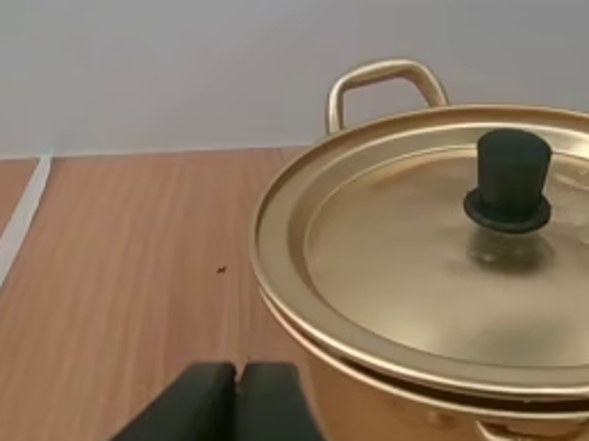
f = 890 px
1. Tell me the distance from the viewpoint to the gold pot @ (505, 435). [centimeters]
23.2 centimeters
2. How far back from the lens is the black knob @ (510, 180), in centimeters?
27.1 centimeters
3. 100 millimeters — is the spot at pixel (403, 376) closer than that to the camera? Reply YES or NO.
NO
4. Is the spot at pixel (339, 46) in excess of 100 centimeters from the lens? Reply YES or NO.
NO
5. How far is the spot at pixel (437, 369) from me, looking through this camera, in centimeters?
23.2 centimeters
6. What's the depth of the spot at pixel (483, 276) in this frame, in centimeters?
26.3 centimeters
